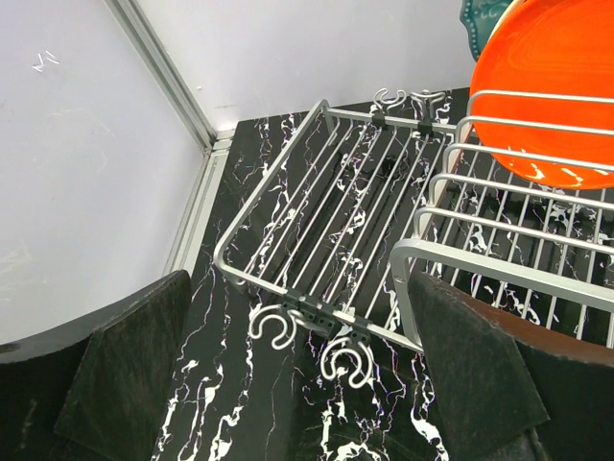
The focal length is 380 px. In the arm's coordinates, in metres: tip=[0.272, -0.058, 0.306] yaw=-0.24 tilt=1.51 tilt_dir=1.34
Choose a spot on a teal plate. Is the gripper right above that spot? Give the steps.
Teal plate: at (483, 16)
Where the gripper would land: (378, 421)
Error right in the image ≈ 0.136 m
Error up in the image ≈ 0.241 m
Image right, in the arm's axes = (cos(yaw), sin(yaw)) = (cos(-0.24), sin(-0.24)) = (0.971, -0.238)
Image up, in the arm's axes = (-sin(yaw), cos(yaw)) = (0.238, 0.971)
Move = error right · image right + error up · image up = 0.136 · (0.971, -0.238) + 0.241 · (0.238, 0.971) = (0.189, 0.202) m
Goal = tip + move = (0.272, -0.058) + (0.189, 0.202) = (0.461, 0.144) m
Length of the move = √(0.189² + 0.202²) = 0.277 m
Lined up (within 0.02 m)? 0.277 ≥ 0.02, so no
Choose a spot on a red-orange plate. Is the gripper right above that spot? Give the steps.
Red-orange plate: at (553, 45)
Where the gripper would land: (378, 421)
Error right in the image ≈ 0.170 m
Error up in the image ≈ 0.190 m
Image right, in the arm's axes = (cos(yaw), sin(yaw)) = (cos(-0.24), sin(-0.24)) = (0.971, -0.238)
Image up, in the arm's axes = (-sin(yaw), cos(yaw)) = (0.238, 0.971)
Move = error right · image right + error up · image up = 0.170 · (0.971, -0.238) + 0.190 · (0.238, 0.971) = (0.210, 0.144) m
Goal = tip + move = (0.272, -0.058) + (0.210, 0.144) = (0.482, 0.086) m
Length of the move = √(0.210² + 0.144²) = 0.255 m
Lined up (within 0.02 m)? 0.255 ≥ 0.02, so no
